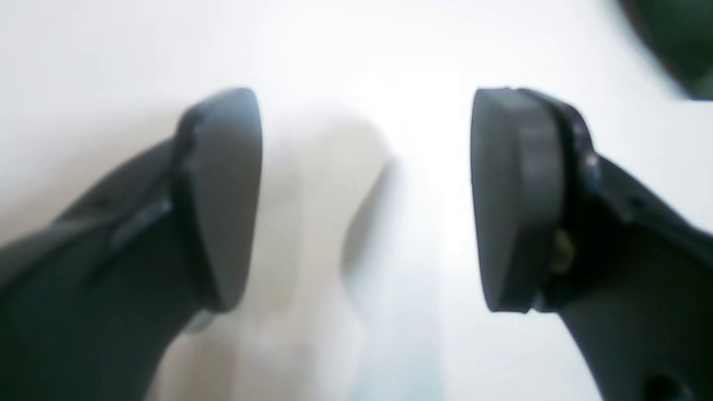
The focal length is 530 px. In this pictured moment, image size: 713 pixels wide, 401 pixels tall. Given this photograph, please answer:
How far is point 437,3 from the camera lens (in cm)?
15.0

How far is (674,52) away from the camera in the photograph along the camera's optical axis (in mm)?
174

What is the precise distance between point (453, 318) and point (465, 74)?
0.070 metres

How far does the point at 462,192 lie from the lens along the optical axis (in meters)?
0.151

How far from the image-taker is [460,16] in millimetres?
152

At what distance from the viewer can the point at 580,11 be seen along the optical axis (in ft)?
0.537

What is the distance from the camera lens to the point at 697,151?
0.175m

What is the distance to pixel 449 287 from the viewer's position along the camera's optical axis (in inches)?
5.91

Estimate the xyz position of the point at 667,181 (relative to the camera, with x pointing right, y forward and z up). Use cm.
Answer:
(10.4, 17.2, 0.6)

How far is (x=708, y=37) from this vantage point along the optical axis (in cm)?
17.5

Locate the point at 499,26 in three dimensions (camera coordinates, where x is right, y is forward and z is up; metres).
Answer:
(0.044, 0.155, 0.053)

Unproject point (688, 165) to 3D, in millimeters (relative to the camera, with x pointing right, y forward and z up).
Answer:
(113, 174, 12)

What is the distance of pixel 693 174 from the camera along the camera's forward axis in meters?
0.175
